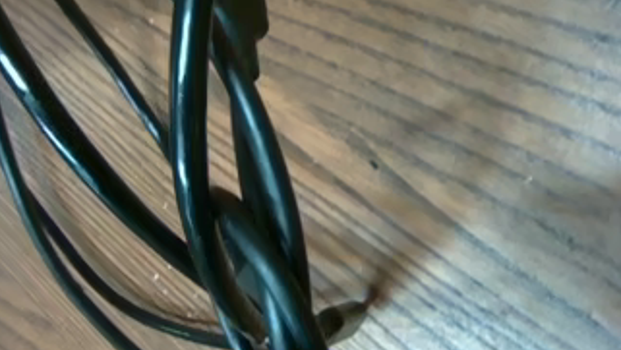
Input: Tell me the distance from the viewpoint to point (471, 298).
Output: about 6.4 in
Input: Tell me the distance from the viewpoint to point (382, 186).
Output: about 6.8 in
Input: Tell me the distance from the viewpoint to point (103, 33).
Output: about 9.1 in
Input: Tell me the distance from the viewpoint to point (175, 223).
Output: about 8.9 in
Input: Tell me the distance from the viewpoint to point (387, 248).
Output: about 6.9 in
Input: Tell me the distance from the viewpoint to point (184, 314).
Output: about 9.2 in
